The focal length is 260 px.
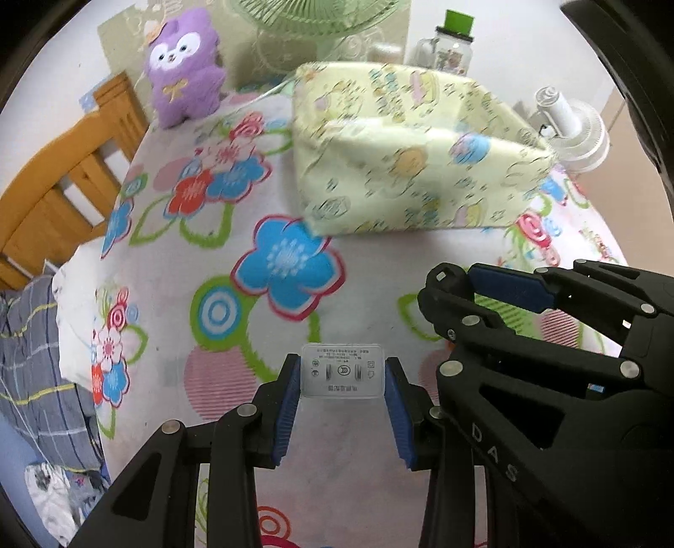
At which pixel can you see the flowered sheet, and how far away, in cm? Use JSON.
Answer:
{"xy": [236, 337], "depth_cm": 17.2}

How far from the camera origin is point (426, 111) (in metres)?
0.226

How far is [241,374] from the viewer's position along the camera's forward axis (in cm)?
16.2

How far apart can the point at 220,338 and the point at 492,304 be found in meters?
0.206

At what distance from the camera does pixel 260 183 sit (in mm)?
232

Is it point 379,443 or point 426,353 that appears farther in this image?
point 426,353

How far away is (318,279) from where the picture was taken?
0.191m

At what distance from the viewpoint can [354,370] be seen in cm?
10.8

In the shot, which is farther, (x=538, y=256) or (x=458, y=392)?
(x=538, y=256)

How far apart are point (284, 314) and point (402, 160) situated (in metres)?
0.127

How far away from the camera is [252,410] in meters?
0.075

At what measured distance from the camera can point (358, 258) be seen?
0.198 m

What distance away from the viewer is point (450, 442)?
60mm

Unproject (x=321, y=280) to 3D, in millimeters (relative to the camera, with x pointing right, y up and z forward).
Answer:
(-14, 10, 190)

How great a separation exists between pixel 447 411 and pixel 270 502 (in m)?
0.143

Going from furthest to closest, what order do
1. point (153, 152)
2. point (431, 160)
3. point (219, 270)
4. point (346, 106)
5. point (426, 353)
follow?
point (153, 152) → point (346, 106) → point (219, 270) → point (426, 353) → point (431, 160)

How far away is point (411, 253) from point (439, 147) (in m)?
0.094

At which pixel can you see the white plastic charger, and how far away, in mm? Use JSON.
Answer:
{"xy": [342, 371], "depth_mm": 108}

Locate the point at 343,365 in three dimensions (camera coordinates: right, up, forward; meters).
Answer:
(0.001, -0.031, 0.111)
